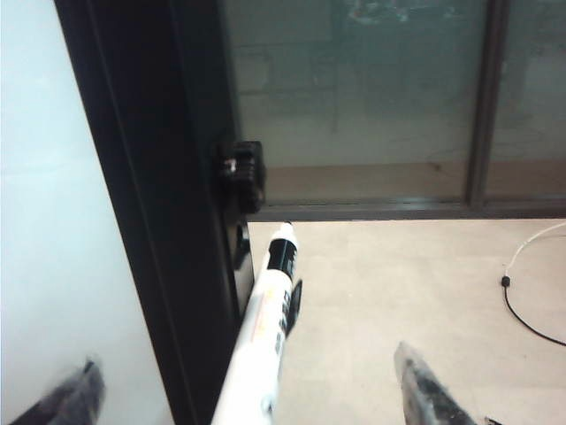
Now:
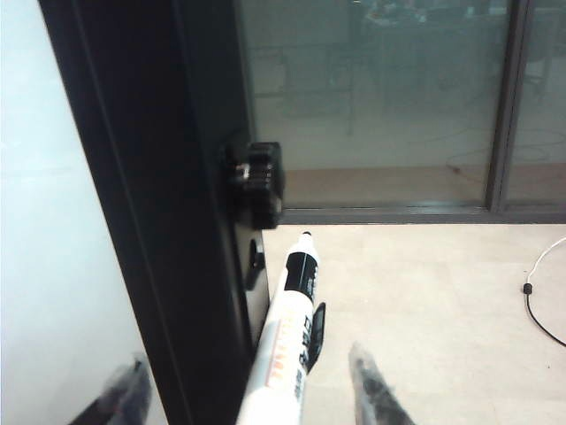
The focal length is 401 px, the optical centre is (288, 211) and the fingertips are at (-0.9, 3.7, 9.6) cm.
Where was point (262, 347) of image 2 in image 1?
[248, 315]
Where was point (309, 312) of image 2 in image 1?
[288, 287]
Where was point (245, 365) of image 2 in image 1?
[233, 330]
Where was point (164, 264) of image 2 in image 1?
[165, 244]
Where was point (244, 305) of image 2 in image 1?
[233, 282]
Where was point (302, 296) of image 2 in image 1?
[282, 274]
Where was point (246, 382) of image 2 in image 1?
[235, 345]
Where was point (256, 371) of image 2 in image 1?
[243, 333]
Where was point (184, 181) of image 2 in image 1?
[183, 173]
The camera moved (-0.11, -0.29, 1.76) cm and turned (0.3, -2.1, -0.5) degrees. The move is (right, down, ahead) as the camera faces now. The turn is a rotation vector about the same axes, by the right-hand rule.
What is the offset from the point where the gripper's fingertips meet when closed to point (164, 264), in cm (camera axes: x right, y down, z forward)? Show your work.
In image 1: (165, 244)
Lens distortion: small
Without the rotation = (165, 244) rotated by (-0.3, 2.1, 0.5) degrees = (181, 245)
Parallax in y = 245 - 264 = -19 px
Pixels from centre = 245 - 211 = 34 px
Depth = (focal length * move down - pixels from centre * move ahead) / parallax = (401 * (-0.29) - 34 * 1.76) / (-19) = (-116.29 - 59.84) / (-19) = -176.13 / (-19) = 9.3 cm
Right of the camera = (x - centre x) * depth / focal length = (164 - 288) * 9.3 / 401 = -2.9 cm
Down from the camera = (y - centre y) * depth / focal length = (264 - 211) * 9.3 / 401 = 1.2 cm
Offset = (right, down, depth) - fingertips = (-2.9, 1.2, 9.3) - (-0.9, 3.7, 9.6) = (-2.0, -2.5, -0.3) cm
Between the fingers? no
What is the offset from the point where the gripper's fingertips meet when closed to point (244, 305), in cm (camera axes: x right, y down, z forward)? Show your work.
In image 1: (233, 282)
Lens distortion: small
Without the rotation = (233, 282) rotated by (-0.3, 2.1, 0.5) degrees = (247, 283)
Parallax in y = 283 - 305 = -22 px
Pixels from centre = 283 - 211 = 72 px
Depth = (focal length * move down - pixels from centre * move ahead) / parallax = (401 * (-0.29) - 72 * 1.76) / (-22) = (-116.29 - 126.72) / (-22) = -243.01 / (-22) = 11.0 cm
Right of the camera = (x - centre x) * depth / focal length = (244 - 288) * 11.0 / 401 = -1.2 cm
Down from the camera = (y - centre y) * depth / focal length = (305 - 211) * 11.0 / 401 = 2.6 cm
Offset = (right, down, depth) - fingertips = (-1.2, 2.6, 11.0) - (-0.9, 3.7, 9.6) = (-0.3, -1.1, 1.4) cm
Between the fingers? no
